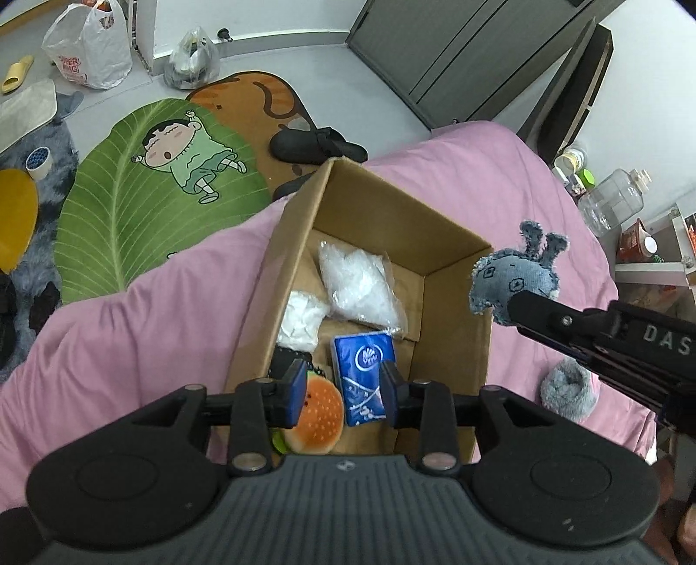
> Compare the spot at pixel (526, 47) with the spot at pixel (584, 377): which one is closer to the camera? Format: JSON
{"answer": "spot at pixel (584, 377)"}
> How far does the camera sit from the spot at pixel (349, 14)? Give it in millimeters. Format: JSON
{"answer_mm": 1041}
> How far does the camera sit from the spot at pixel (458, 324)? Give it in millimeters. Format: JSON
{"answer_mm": 255}
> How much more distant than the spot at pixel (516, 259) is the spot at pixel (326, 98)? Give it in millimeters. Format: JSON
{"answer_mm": 857}
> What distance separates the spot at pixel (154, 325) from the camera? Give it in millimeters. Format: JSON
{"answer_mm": 212}
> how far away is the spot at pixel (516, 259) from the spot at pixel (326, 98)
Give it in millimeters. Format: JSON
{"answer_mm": 1110}
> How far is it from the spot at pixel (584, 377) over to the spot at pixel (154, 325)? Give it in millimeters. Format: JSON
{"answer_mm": 452}
